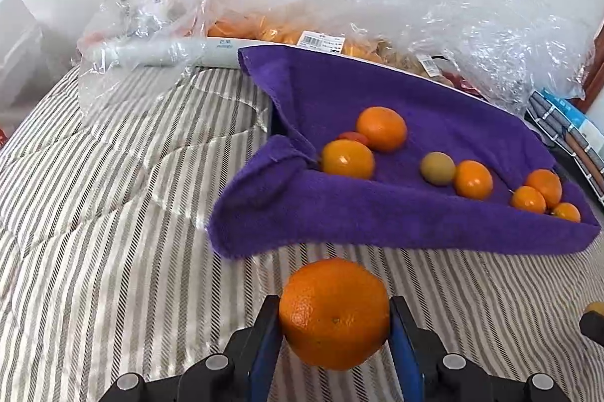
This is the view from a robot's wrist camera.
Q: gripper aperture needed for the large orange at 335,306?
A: approx. 3.9 centimetres
